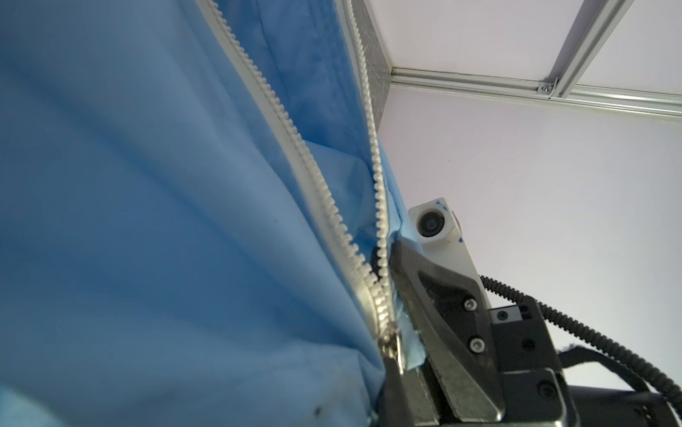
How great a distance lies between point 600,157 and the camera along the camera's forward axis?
0.560 meters

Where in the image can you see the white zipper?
[301,147]

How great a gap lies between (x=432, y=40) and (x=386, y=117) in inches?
8.37

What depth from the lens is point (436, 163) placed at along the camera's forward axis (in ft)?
2.314

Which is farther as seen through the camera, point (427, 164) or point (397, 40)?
point (427, 164)

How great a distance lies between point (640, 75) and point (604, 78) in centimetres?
5.1

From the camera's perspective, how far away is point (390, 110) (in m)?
0.757

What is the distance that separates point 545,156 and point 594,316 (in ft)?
1.132

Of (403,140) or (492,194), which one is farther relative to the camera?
(403,140)

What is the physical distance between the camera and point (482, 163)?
0.658 metres

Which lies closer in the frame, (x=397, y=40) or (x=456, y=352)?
(x=456, y=352)

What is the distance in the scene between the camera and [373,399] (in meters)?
0.074

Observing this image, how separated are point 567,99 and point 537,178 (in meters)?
0.167

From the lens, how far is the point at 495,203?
0.643 metres

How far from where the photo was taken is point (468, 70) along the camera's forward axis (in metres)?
0.649

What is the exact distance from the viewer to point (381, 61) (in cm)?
62.5

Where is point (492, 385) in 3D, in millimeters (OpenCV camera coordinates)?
(59, 62, 102)

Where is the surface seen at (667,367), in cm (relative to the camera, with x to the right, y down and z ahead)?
(66.2, 29.1, 50.0)
